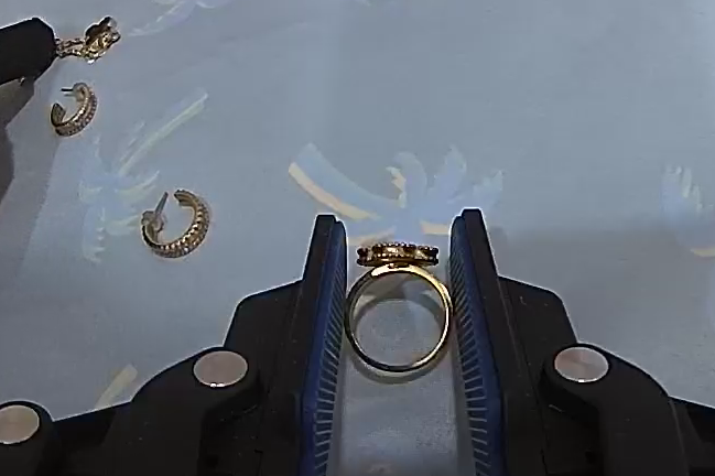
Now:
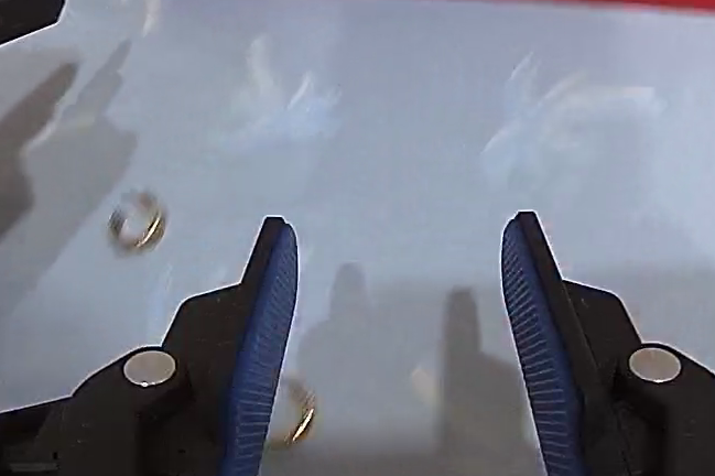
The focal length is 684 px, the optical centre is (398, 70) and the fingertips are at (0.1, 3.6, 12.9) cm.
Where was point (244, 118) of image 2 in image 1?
[159, 9]
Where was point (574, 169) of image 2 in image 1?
out of view
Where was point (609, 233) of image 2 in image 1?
[467, 29]
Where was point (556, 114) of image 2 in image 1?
out of view
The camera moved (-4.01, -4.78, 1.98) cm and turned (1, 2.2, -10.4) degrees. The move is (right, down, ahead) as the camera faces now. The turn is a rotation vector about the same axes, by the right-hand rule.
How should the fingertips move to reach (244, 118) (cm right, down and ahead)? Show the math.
In image 1: (159, 9)
Lens distortion: small
With the camera's turn undone = (159, 9) rotated by (-1, -2.2, 10.4) degrees = (144, -25)
Parallax in y = -25 - 118 = -143 px
Pixels from centre = -25 - 70 = -95 px
Depth = (focal length * move down - pixels from centre * move ahead) / parallax = (684 * (-4.78) - (-95) * 1.98) / (-143) = (-3269.52 - (-188.1)) / (-143) = -3081.42 / (-143) = 21.5 cm
Right of the camera ~ -5.0 cm
Down from the camera ~ 1.5 cm
From the fingertips = (right, down, depth) - fingertips = (-5.0, 1.5, 21.5) - (0.1, 3.6, 12.9) = (-5.1, -2.1, 8.6) cm
Between the fingers? no
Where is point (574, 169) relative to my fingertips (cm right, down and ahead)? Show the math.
In image 1: out of view, so can't triangulate
Estimated depth ~ 17.6 cm
Right of the camera ~ 4.7 cm
Down from the camera ~ 2.6 cm
From the fingertips = (right, down, depth) - fingertips = (4.7, 2.6, 17.6) - (0.1, 3.6, 12.9) = (4.6, -1.0, 4.7) cm
Between the fingers? no
